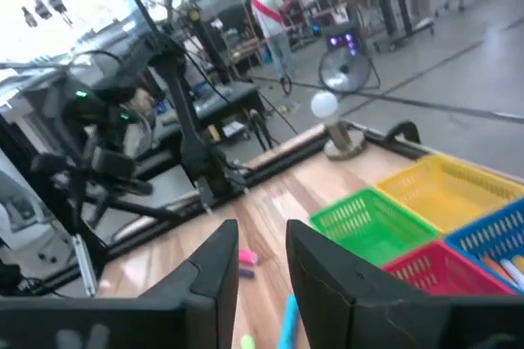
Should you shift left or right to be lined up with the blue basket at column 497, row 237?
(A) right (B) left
(A) right
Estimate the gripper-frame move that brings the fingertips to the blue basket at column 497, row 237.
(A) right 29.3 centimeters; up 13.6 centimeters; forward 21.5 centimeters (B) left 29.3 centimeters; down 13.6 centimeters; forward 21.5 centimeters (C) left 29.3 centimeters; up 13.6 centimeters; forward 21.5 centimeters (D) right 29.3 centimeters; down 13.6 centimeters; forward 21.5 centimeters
(D) right 29.3 centimeters; down 13.6 centimeters; forward 21.5 centimeters
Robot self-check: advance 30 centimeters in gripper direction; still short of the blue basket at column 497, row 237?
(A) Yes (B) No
(B) No
